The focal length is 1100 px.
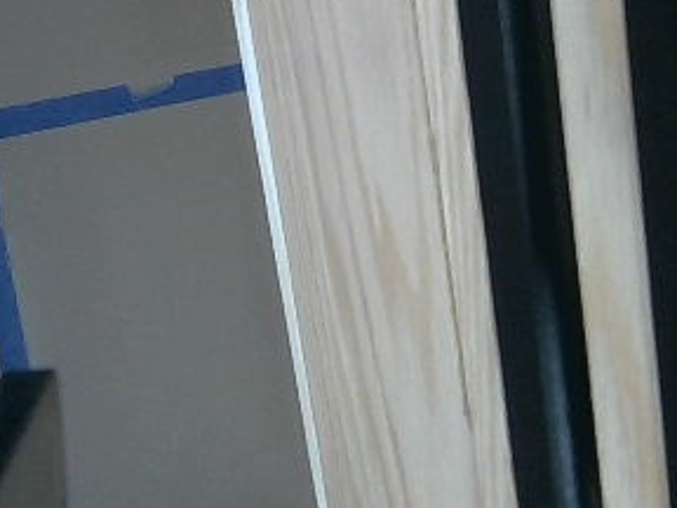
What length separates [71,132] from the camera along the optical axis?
1.165ft

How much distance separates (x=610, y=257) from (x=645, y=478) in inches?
1.43

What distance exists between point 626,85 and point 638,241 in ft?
0.080

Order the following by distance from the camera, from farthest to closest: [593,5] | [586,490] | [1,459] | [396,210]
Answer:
[396,210], [593,5], [586,490], [1,459]

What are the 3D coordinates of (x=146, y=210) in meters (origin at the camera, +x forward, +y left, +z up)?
(0.372, 0.065, 0.015)

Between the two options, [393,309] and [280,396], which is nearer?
[393,309]

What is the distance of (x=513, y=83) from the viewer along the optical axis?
0.125 m

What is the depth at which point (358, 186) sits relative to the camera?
0.997 ft

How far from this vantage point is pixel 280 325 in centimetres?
40.3

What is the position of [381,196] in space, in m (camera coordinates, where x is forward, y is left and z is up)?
(0.292, -0.011, 0.015)

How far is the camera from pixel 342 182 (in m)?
0.314

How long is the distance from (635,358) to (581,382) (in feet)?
0.143

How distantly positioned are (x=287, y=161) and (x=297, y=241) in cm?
2.8

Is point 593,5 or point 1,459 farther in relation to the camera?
point 593,5

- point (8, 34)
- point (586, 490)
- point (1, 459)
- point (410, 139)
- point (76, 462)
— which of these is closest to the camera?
point (1, 459)

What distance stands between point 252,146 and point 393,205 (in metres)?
0.106

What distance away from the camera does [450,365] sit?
283 millimetres

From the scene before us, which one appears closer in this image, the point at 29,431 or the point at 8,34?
the point at 29,431

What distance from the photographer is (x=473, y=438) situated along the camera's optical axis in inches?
11.15

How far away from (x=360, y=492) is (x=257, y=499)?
0.171 feet

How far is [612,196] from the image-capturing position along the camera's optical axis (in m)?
0.174

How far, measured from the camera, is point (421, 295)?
0.941 ft

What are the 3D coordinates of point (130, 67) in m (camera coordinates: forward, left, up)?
(0.357, 0.069, 0.061)
